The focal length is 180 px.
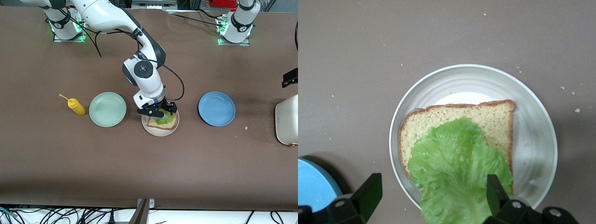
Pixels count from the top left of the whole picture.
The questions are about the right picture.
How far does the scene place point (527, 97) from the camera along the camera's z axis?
0.645 ft

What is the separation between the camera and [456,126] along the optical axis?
191 mm

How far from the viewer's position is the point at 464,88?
226mm

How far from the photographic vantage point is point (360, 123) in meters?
0.286

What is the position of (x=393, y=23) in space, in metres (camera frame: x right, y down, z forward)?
(-0.079, -0.129, 0.261)

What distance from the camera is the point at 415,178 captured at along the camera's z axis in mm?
185

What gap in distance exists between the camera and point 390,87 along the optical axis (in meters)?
0.268

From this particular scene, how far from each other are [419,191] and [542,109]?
0.598 ft

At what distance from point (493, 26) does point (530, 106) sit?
109mm

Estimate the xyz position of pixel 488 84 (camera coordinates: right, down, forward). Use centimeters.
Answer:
(4.8, -3.3, 21.4)

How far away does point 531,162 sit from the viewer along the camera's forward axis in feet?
0.692

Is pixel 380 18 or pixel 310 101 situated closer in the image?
pixel 380 18

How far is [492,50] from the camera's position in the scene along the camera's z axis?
8.85 inches

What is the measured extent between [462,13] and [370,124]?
209mm

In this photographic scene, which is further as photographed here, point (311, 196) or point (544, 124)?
point (311, 196)

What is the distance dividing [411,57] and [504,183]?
7.88 inches

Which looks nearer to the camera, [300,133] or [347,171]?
[347,171]
